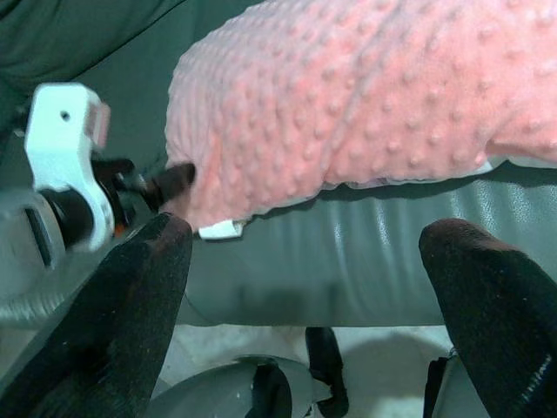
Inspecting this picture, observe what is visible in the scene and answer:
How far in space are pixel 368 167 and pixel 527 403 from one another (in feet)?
0.659

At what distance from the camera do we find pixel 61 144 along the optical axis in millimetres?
238

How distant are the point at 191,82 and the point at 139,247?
323 millimetres

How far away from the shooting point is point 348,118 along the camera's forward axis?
0.244 m

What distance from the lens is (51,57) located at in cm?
66.4

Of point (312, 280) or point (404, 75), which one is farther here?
point (312, 280)

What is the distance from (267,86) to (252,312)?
9.65 inches

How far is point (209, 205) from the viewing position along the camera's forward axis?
0.343 metres

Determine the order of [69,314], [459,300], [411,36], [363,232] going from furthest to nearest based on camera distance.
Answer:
[363,232] → [411,36] → [459,300] → [69,314]

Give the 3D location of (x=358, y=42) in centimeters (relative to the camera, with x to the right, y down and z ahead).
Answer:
(5.4, -11.3, 23.8)

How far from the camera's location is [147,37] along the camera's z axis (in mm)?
589

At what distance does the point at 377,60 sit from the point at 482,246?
186 mm

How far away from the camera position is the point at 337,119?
0.249 m

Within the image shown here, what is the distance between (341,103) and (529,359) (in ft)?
0.686

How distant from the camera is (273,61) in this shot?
27.9 cm

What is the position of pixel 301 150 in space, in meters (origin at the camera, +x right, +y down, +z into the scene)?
(0.018, -0.045, 0.270)

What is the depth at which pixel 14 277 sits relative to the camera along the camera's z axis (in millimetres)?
206

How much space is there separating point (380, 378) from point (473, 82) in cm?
62.2

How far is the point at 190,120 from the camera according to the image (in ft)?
1.143

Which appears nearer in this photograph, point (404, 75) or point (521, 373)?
point (521, 373)

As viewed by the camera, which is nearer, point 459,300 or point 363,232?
point 459,300

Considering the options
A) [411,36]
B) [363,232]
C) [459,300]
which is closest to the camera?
[459,300]

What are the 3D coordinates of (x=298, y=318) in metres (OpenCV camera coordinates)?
(0.022, 0.118, 0.379)
